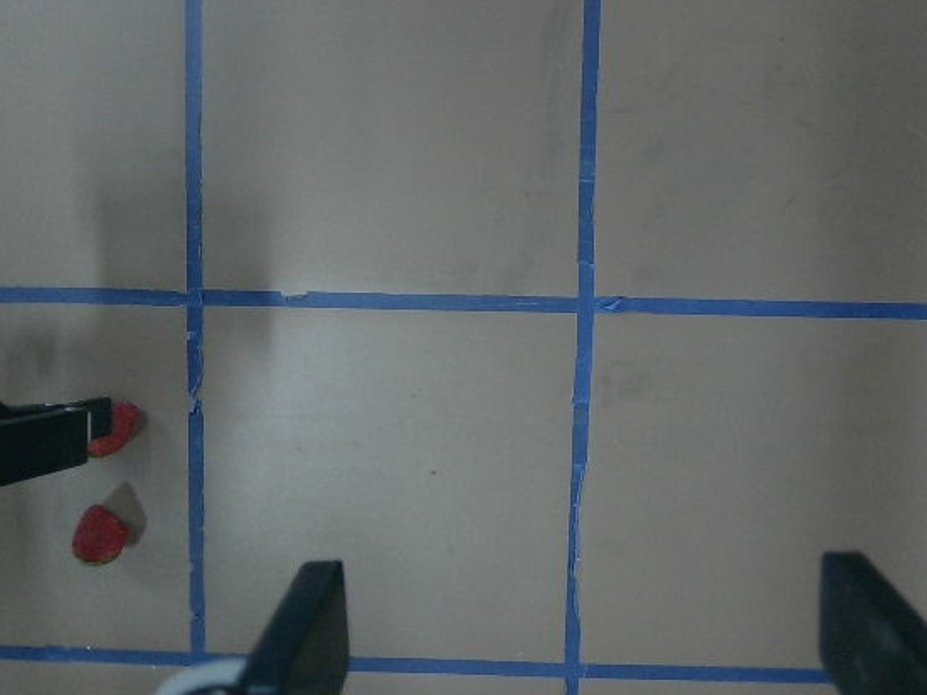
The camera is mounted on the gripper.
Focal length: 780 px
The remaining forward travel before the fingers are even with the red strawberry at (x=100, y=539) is 29.7 cm.
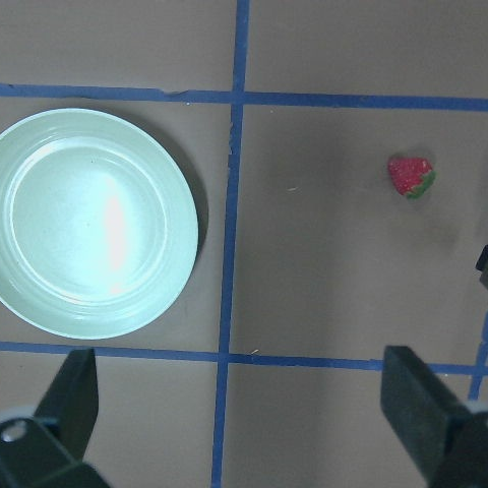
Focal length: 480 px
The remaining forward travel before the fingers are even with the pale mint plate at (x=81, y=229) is 25.7 cm.
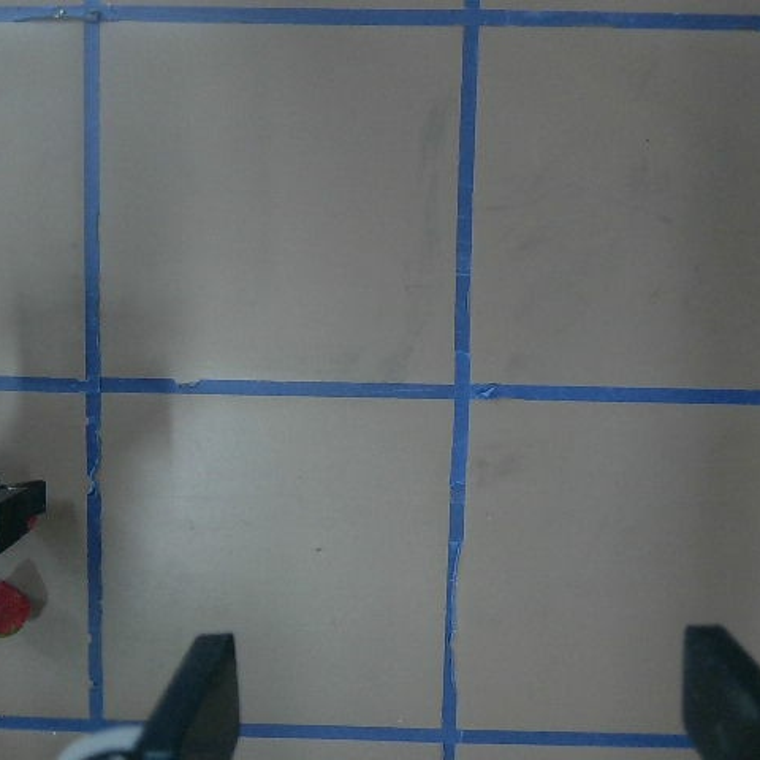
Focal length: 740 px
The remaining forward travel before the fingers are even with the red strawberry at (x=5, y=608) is 29.7 cm.
